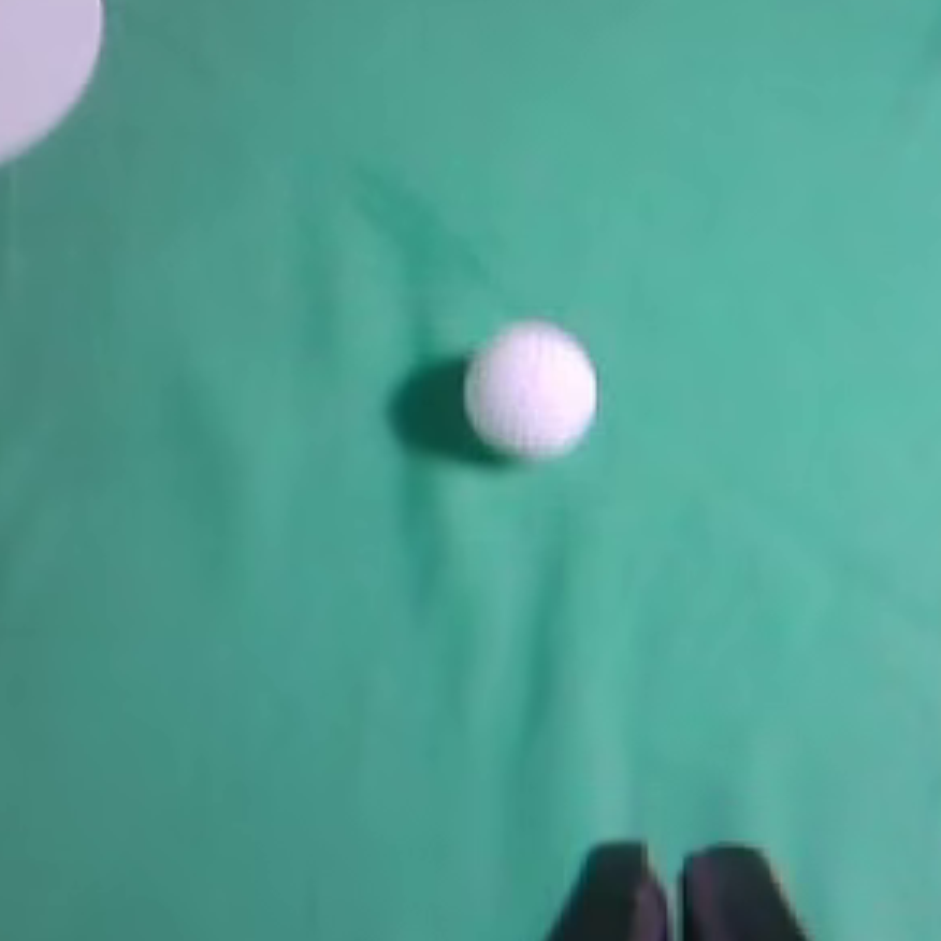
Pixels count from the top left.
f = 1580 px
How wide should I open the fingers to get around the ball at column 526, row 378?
About 3.9 centimetres across.
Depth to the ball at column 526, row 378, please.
Somewhere near 47.3 centimetres.
